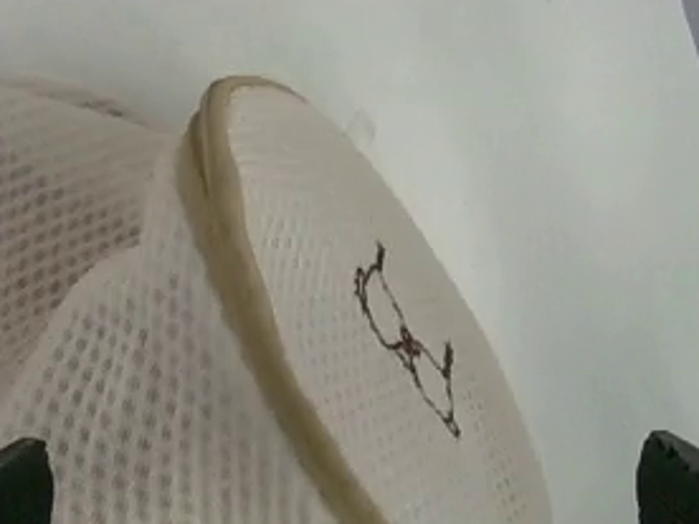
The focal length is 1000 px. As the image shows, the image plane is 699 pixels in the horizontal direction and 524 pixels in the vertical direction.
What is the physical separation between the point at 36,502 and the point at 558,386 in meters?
0.37

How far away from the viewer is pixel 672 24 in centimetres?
60.5

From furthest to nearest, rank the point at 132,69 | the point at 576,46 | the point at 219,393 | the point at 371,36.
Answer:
the point at 576,46
the point at 371,36
the point at 132,69
the point at 219,393

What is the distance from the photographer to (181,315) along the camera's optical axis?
7.27 inches

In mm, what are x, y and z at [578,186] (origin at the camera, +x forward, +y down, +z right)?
(509, -38, 116)

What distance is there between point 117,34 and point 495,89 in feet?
0.66

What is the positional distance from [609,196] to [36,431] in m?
0.40

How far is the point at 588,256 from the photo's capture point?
1.663 ft

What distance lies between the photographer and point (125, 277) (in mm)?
192

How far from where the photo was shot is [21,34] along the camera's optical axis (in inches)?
11.95

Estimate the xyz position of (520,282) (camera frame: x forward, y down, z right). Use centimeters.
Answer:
(46.4, 1.0, 7.9)

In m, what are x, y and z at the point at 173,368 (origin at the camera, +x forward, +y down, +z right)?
(0.185, 0.020, -0.033)

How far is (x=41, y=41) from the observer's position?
0.31 m

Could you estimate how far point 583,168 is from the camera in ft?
1.69

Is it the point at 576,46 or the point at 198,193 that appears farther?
the point at 576,46

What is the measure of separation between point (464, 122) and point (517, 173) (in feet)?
0.14

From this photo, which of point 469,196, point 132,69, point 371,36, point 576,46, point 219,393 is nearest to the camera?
point 219,393

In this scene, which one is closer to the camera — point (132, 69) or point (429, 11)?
point (132, 69)

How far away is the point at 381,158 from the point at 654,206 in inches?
8.66

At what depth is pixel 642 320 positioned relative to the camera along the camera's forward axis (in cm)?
53.6

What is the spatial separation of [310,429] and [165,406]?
1.10 inches

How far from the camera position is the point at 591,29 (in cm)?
53.7
